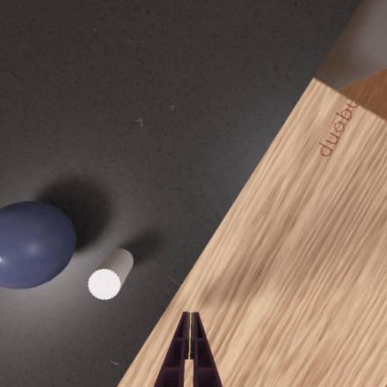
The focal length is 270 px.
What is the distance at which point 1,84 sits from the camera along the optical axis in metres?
0.156

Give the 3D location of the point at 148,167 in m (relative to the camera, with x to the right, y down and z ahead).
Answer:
(-0.027, -0.016, 0.163)

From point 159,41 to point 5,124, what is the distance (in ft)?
0.333

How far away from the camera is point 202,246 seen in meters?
0.169

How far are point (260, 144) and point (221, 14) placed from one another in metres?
0.079

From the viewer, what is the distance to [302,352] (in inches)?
7.12

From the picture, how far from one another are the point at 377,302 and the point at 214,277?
0.112 m

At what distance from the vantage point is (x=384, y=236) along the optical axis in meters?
0.172

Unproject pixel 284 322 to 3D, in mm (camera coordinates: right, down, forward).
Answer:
(61, 85, 178)

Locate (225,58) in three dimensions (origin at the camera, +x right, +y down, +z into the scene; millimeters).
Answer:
(20, -80, 156)

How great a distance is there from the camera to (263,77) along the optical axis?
0.516ft

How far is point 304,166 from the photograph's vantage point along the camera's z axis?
16.6 cm

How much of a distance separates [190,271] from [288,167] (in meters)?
0.091

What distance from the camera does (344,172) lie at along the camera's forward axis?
167 mm

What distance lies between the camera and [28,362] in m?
0.177

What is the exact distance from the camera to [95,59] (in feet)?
0.509
